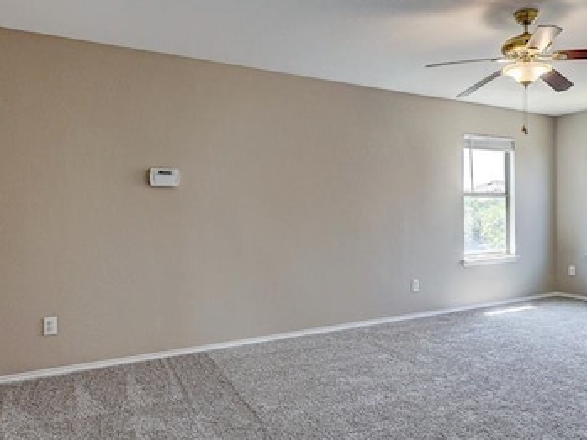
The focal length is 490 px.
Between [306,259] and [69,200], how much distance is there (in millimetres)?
1995

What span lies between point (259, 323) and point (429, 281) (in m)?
1.99

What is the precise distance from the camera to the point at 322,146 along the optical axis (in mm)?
4669

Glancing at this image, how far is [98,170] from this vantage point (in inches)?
151

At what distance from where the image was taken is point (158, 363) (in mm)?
3863

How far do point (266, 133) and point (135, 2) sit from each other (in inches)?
62.8

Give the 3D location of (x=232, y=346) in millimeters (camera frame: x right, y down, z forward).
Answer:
(-486, 1070, 4245)

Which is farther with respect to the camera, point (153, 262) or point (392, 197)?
point (392, 197)

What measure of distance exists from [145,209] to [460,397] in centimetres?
267

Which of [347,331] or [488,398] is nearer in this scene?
[488,398]

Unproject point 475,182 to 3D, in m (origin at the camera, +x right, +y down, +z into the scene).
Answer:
(2.18, -0.45, 5.64)

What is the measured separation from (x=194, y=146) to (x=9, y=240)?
145 centimetres

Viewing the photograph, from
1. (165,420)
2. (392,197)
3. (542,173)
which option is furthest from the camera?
(542,173)

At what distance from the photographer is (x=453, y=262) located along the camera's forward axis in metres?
5.42

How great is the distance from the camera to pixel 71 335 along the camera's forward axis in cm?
378

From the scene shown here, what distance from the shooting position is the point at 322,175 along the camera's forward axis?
4.67 meters

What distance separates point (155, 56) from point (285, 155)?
132 cm

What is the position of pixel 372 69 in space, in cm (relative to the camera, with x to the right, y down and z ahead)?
(72, -134, 432)

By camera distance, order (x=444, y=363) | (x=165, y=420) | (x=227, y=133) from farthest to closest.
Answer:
1. (x=227, y=133)
2. (x=444, y=363)
3. (x=165, y=420)

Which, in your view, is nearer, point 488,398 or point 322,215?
point 488,398

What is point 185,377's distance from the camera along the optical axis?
11.6 ft

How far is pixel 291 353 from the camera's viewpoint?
13.2 ft

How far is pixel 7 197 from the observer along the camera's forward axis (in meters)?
3.58
